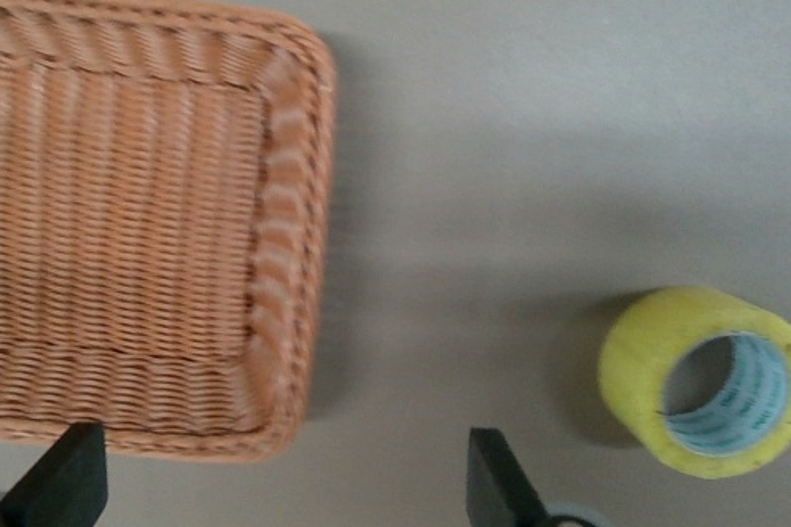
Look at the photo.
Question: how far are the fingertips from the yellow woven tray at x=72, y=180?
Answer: 10.5 inches

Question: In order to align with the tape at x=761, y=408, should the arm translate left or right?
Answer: right

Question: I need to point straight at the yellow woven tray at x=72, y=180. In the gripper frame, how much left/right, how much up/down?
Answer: left 5.6 inches, up 2.9 inches

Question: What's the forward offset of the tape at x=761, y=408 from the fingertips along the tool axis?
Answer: 8.4 inches

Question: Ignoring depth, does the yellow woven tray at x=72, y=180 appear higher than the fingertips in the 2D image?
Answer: yes

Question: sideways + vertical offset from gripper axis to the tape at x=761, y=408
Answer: right 11.1 inches, down 2.7 inches

